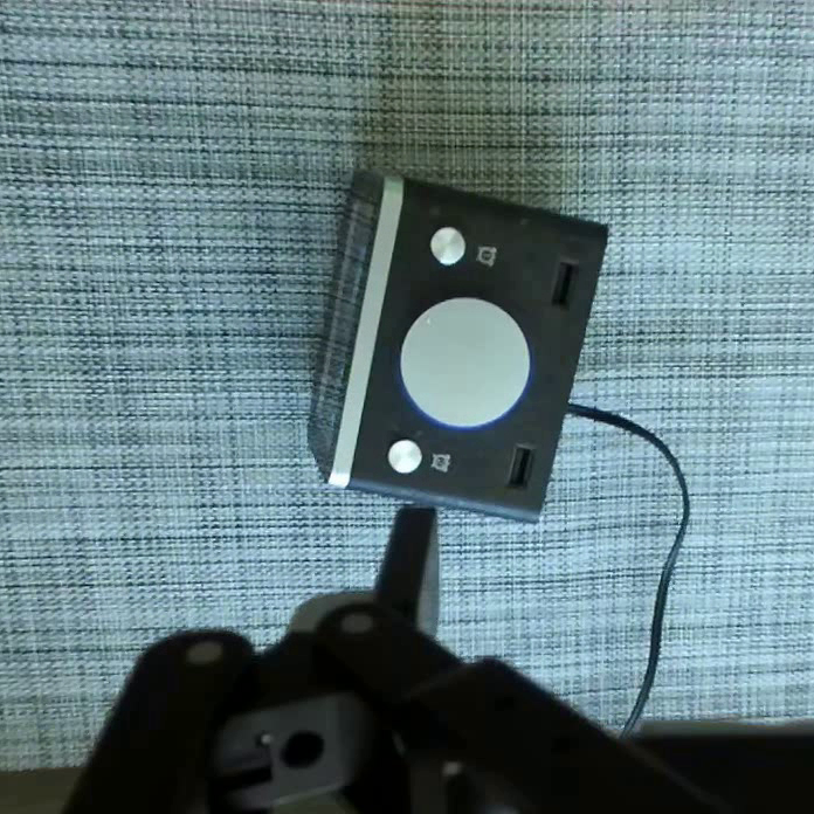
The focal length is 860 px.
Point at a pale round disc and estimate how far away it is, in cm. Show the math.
Pixel: (464, 363)
Endpoints: (464, 297), (464, 428)
Size in the image = 428 − 297 = 131 px
True size ≈ 4.0 cm
Depth = focal length × true size / size in the image = 860 × 4.0 / 131 = 26.3 cm
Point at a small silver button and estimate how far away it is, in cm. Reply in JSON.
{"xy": [448, 246], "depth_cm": 25.6}
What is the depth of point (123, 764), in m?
0.087
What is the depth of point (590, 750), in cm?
8.3
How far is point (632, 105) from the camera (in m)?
0.312
